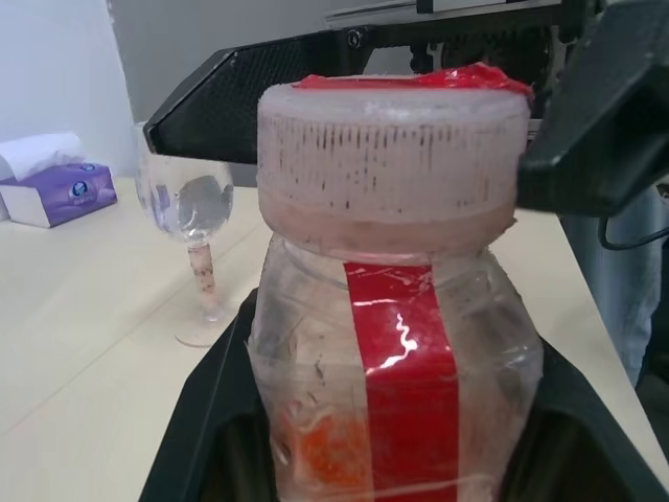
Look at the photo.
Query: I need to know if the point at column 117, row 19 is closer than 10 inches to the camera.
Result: No.
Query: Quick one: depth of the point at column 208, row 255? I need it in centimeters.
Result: 32.6 centimeters.
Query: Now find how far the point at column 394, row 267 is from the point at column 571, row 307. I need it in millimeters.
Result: 346 millimeters.
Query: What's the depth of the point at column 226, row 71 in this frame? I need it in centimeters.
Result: 7.8 centimeters.
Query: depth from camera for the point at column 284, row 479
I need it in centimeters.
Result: 6.3 centimeters.
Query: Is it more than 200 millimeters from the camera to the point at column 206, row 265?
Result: Yes.
